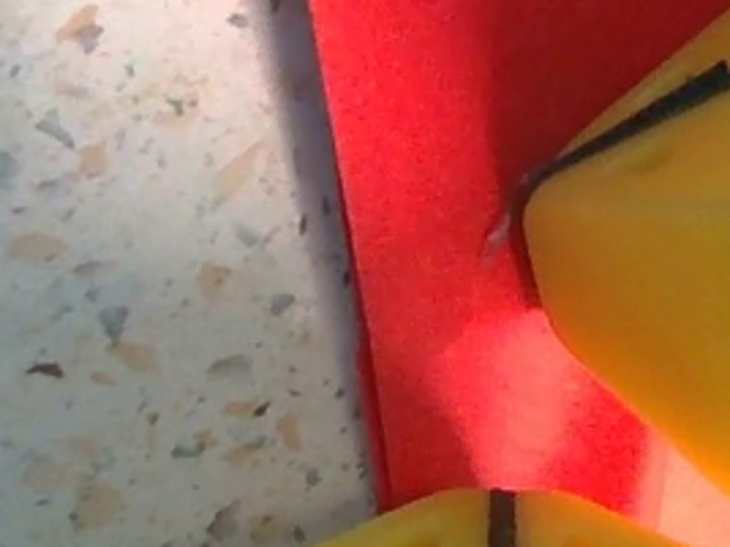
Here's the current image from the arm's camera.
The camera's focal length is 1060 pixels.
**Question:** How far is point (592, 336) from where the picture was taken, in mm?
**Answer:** About 88 mm

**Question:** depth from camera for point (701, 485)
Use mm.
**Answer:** About 109 mm

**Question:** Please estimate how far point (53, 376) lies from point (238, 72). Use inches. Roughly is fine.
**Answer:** About 1 in

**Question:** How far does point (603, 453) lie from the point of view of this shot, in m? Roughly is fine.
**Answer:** About 0.10 m

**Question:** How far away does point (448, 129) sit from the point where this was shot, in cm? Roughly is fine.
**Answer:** About 9 cm

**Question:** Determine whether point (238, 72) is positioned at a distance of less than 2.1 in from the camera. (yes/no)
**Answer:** No

